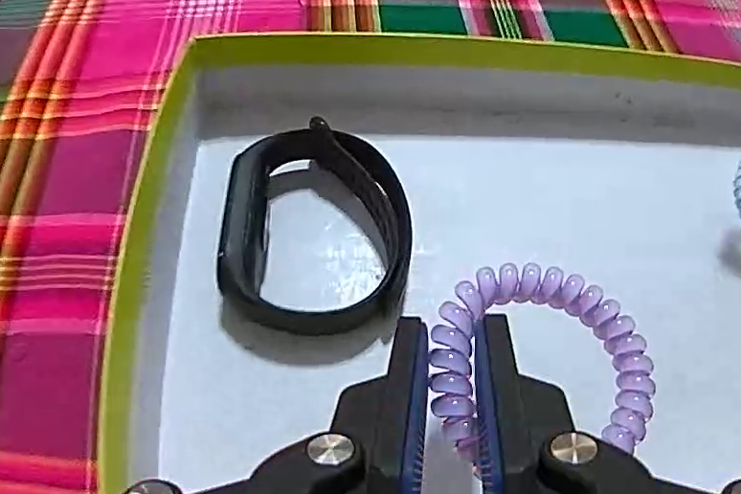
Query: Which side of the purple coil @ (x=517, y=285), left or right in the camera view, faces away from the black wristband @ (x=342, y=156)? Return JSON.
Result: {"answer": "right"}
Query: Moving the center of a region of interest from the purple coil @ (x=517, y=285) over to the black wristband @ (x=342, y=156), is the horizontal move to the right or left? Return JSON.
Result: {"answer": "left"}
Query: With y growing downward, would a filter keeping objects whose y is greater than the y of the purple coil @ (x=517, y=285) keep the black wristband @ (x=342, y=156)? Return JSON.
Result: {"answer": "no"}
